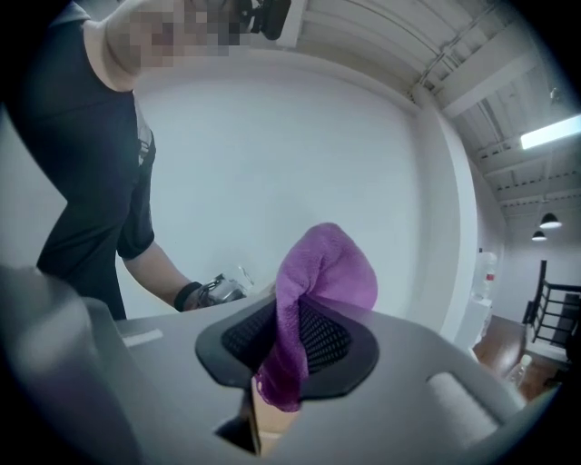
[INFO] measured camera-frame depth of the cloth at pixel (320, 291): 0.11 metres
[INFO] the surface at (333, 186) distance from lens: 0.68 metres
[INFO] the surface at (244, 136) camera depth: 0.60 metres
